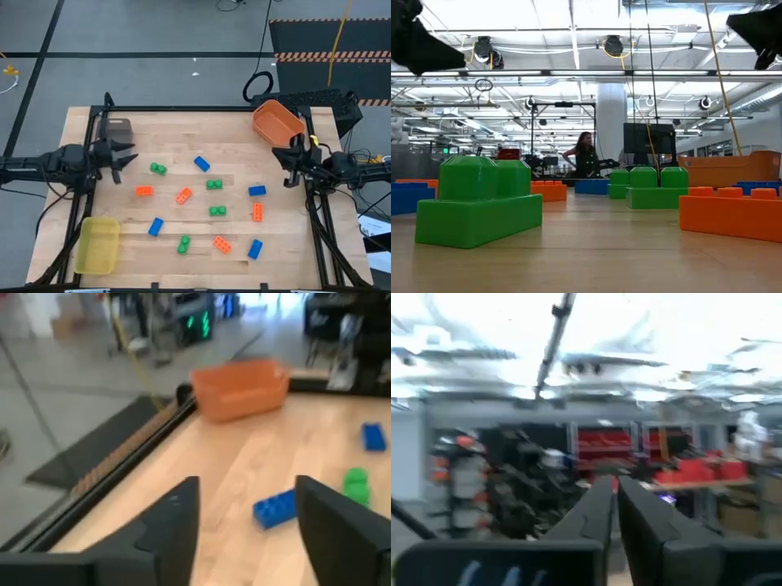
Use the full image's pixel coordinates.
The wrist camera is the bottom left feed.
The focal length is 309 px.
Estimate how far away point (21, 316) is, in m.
3.972
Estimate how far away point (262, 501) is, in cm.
39.3
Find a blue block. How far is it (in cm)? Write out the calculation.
Pixel: (275, 508)
Edge pixels: (271, 496), (281, 522)
Apparent size = sqrt((281 - 271)^2 + (522 - 496)^2) = 28 px
Actual size: about 3.5 cm
Depth = focal length * actual size / apparent size = 309 * 3.5 / 28 = 38.6 cm
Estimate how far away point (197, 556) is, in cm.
35.3
